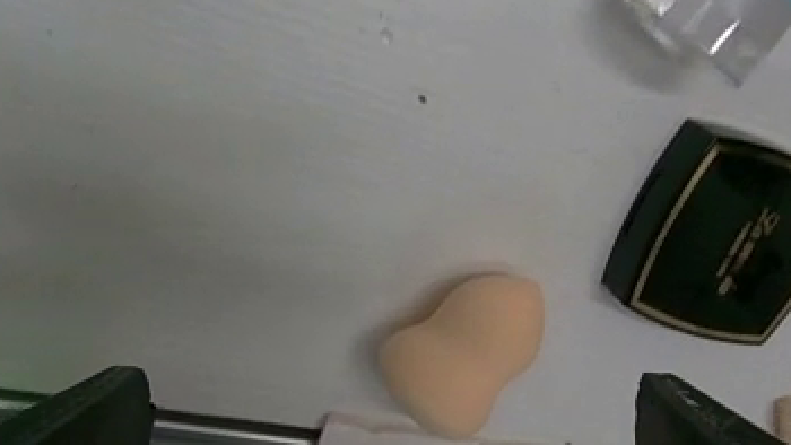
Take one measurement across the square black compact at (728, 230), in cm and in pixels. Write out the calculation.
True size: about 6.5 cm
Edge pixels: (680, 328), (771, 147)
Apparent size = sqrt((771 - 680)^2 + (328 - 147)^2) = 203 px
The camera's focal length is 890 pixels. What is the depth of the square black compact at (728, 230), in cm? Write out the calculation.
Distance = focal length * true size / apparent size = 890 * 6.5 / 203 = 28.5 cm
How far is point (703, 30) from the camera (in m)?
0.230
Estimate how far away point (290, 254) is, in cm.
27.1
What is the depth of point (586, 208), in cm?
28.7
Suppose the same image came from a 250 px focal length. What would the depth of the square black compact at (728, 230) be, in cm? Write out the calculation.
Distance = focal length * true size / apparent size = 250 * 6.5 / 203 = 8.0 cm
